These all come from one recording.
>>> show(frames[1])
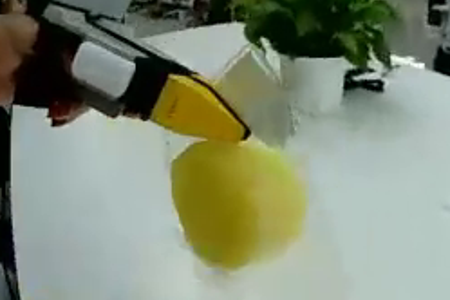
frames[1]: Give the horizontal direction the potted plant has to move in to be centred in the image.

Left.

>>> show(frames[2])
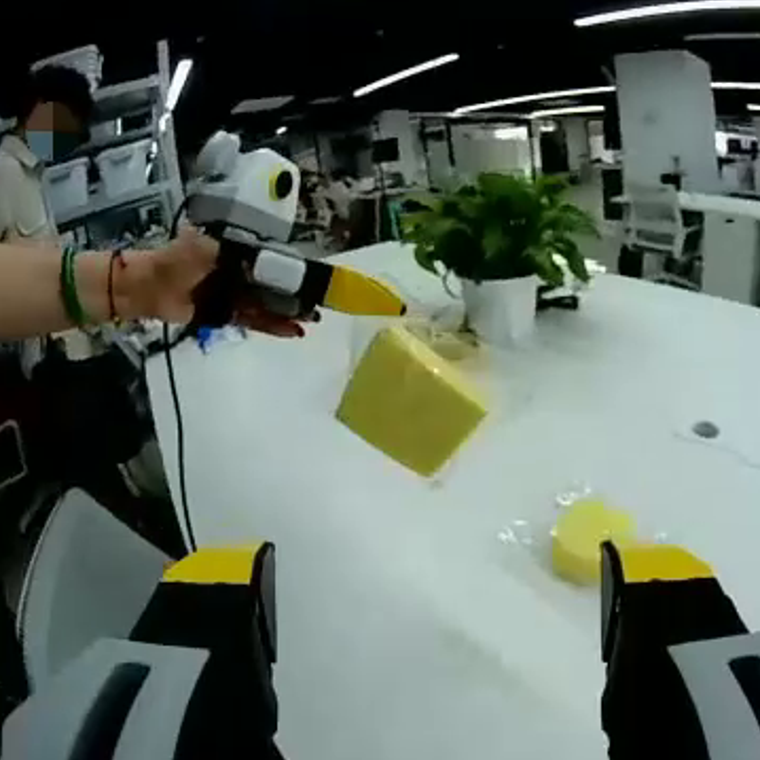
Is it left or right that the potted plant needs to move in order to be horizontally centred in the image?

Left.

